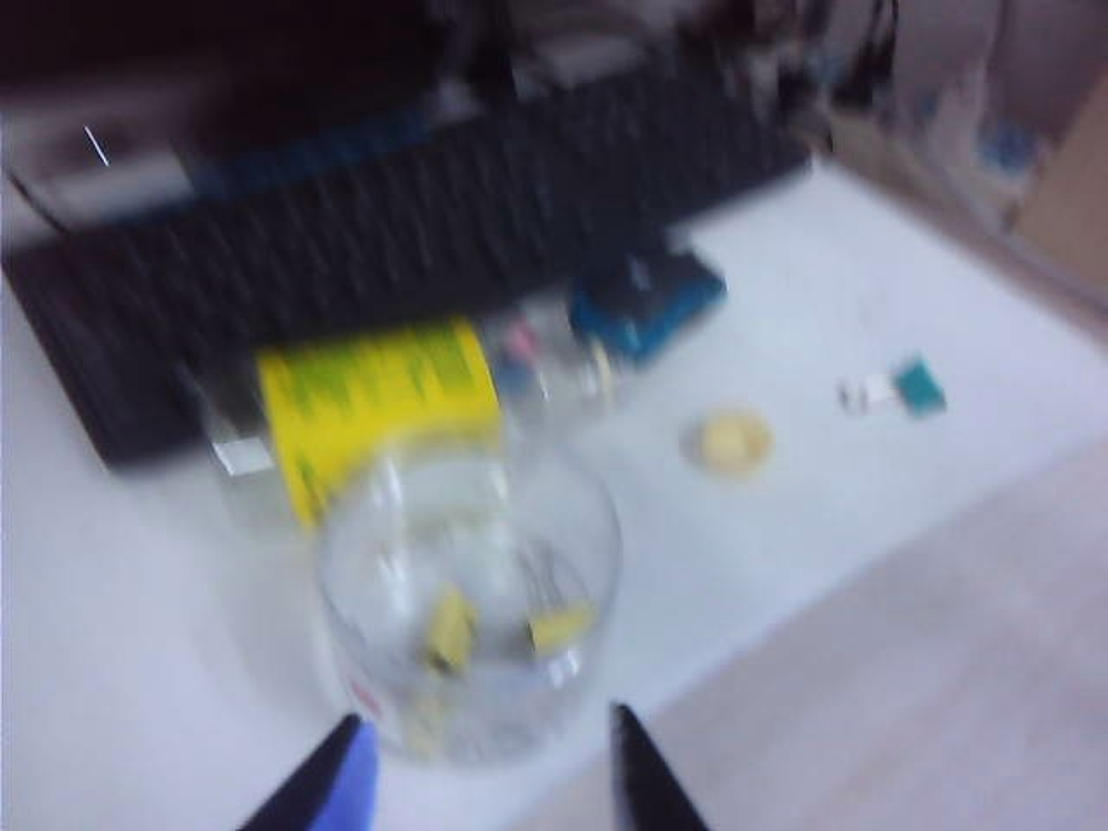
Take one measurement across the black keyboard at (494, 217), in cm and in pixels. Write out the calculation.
Actual size ≈ 42.3 cm
Opposite edges: (54, 364), (765, 127)
Size in pixels = sqrt((765 - 54)^2 + (364 - 127)^2) = 749 px
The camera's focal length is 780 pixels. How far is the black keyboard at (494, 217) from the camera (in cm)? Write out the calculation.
Distance = focal length * actual size / size in pixels = 780 * 42.3 / 749 = 44.1 cm
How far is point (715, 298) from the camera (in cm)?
41.1
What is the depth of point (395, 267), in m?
0.390
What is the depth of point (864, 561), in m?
0.339
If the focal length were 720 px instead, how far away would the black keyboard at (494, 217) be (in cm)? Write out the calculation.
Distance = focal length * actual size / size in pixels = 720 * 42.3 / 749 = 40.7 cm
